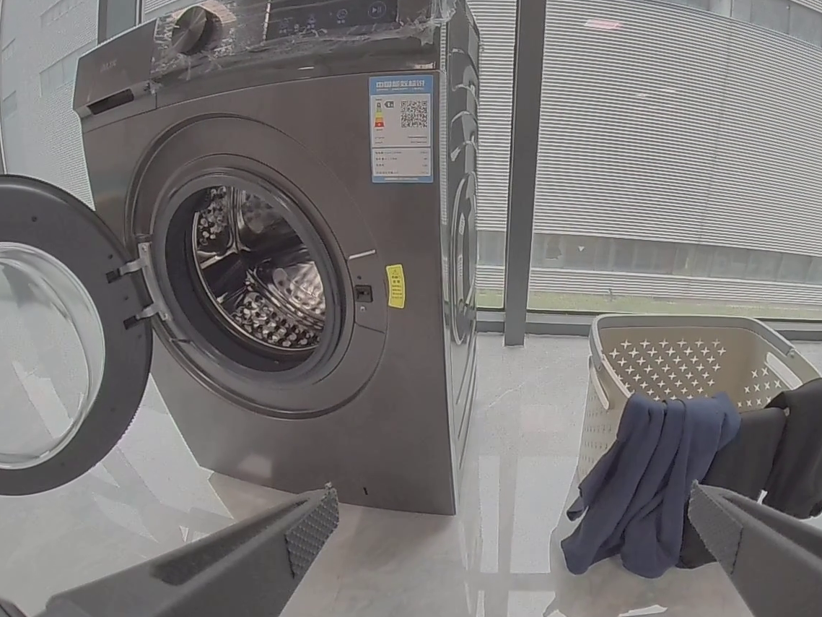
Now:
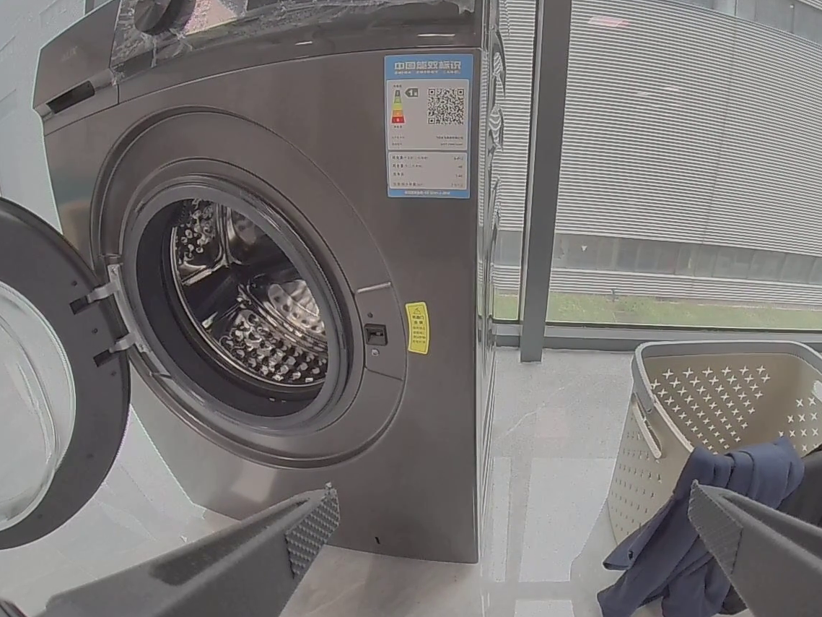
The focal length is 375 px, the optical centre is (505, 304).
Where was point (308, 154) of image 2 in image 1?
[312, 151]
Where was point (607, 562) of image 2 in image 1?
[569, 512]
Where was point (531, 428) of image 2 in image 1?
[511, 403]
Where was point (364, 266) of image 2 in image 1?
[355, 238]
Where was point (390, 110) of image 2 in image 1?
[373, 117]
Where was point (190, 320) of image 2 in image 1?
[207, 294]
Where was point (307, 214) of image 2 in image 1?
[311, 197]
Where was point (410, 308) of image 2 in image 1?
[390, 270]
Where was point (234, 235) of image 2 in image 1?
[244, 225]
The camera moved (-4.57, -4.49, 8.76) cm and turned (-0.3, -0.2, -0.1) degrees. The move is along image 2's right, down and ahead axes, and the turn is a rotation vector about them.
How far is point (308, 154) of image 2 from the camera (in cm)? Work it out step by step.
Match in image 1: (312, 151)
Lens distortion: too large to triangulate
Depth ≈ 27.7 cm
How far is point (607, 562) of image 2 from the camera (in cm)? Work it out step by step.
Match in image 1: (569, 512)
Lens distortion: too large to triangulate
Depth ≈ 47.7 cm
